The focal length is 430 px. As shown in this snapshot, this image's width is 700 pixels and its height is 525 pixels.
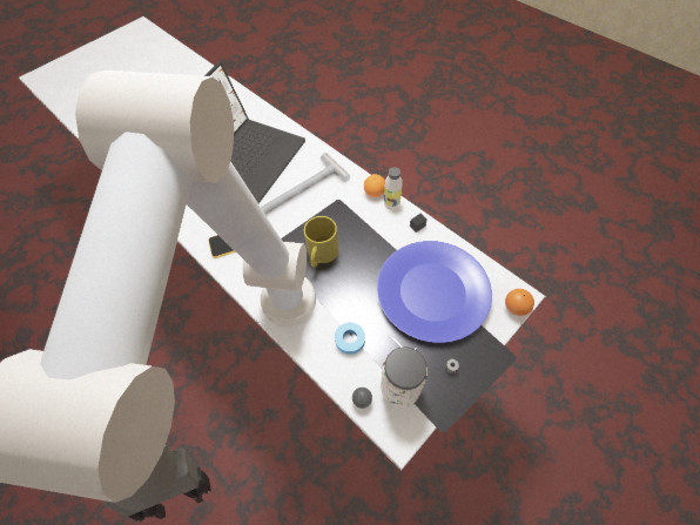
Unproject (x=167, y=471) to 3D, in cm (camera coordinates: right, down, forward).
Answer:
(-18.1, 20.7, 42.3)

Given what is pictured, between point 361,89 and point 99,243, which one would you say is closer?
point 99,243

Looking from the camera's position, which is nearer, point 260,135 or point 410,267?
point 410,267

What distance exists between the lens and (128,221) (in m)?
0.347

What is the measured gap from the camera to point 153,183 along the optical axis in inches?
14.26

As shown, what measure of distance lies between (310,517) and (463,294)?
0.955m

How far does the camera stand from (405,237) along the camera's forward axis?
3.625 ft

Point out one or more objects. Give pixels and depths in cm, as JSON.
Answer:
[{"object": "hammer", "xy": [309, 182], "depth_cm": 118.2}, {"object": "plate", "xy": [435, 291], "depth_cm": 101.6}, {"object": "ball", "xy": [362, 397], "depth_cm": 86.0}, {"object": "jar", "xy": [403, 376], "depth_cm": 77.7}]

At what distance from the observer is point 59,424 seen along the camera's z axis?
0.943ft

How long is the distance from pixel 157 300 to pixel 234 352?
142.0 cm

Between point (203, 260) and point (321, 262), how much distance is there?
0.998 feet

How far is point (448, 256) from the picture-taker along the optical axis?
1056mm

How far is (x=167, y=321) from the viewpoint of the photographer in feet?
5.883

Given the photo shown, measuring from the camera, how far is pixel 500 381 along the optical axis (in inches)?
63.77

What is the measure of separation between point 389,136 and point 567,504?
1802 mm

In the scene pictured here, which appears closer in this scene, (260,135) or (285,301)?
(285,301)

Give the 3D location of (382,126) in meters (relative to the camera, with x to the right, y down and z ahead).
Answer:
(0.181, -0.756, 2.352)

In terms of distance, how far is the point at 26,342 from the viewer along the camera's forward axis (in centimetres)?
176.6
